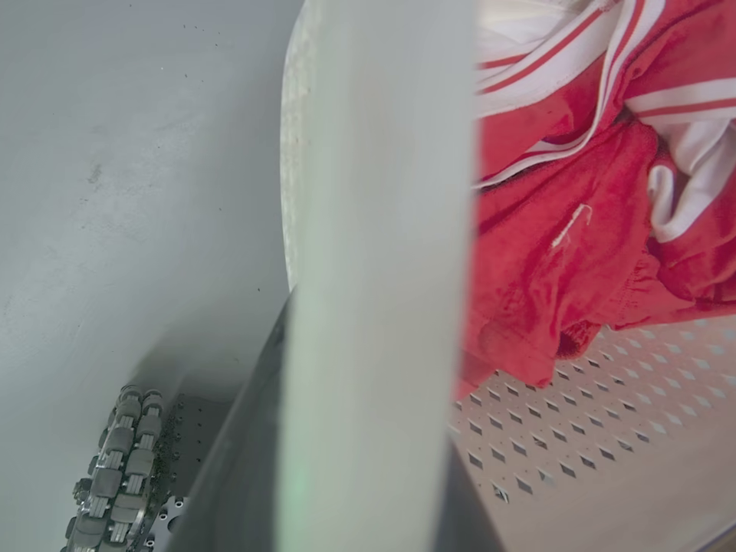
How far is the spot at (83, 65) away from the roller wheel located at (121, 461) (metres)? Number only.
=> 0.324
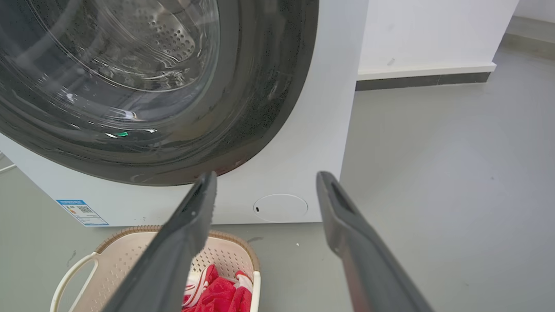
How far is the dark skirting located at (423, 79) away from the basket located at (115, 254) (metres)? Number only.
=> 1.067
